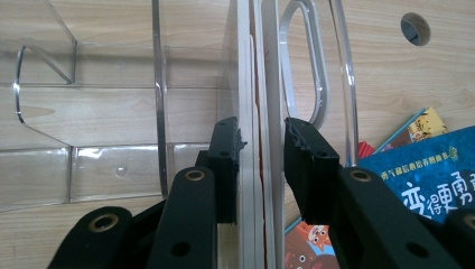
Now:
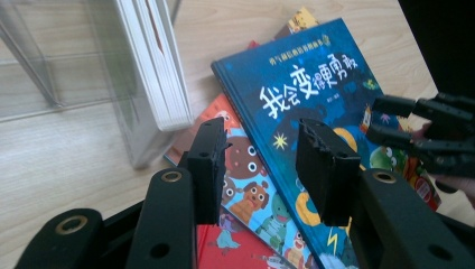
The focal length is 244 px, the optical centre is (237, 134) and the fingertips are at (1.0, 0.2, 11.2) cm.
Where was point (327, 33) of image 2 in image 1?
[457, 144]
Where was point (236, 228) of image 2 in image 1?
out of view
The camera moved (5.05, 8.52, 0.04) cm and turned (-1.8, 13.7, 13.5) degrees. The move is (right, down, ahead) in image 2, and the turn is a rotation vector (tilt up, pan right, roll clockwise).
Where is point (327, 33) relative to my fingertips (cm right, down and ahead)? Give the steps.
Match in image 1: (457, 144)
Lens distortion: small
Without the rotation = (457, 144) rotated by (1.8, -13.7, -13.5) degrees = (365, 98)
Disparity in y = 98 − 33 = 65 px
Pixels from centre = 98 − 134 = -36 px
Depth = (focal length × move down − pixels from centre × move ahead) ÷ disparity = (244 × 8.52 − (-36) × 0.04) ÷ 65 = (2078.88 − (-1.44)) ÷ 65 = 2080.32 ÷ 65 = 32.0 cm
Right of the camera ≈ 11.9 cm
Down from the camera ≈ -13.4 cm
From the fingertips = (right, down, depth) − fingertips = (11.9, -13.4, 32.0) − (1.0, 0.2, 11.2) = (10.9, -13.6, 20.8) cm
Between the fingers? no
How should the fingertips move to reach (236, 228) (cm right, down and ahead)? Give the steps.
Match in image 1: out of view, so can't triangulate
Estimated depth ≈ 22.6 cm
Right of the camera = (x − centre x) × depth ÷ focal length = (236 − 237) × 22.6 ÷ 244 = -0.1 cm
Down from the camera = (y − centre y) × depth ÷ focal length = (228 − 134) × 22.6 ÷ 244 = 8.7 cm
From the fingertips = (right, down, depth) − fingertips = (-0.1, 8.7, 22.6) − (1.0, 0.2, 11.2) = (-1.1, 8.5, 11.4) cm
Between the fingers? no
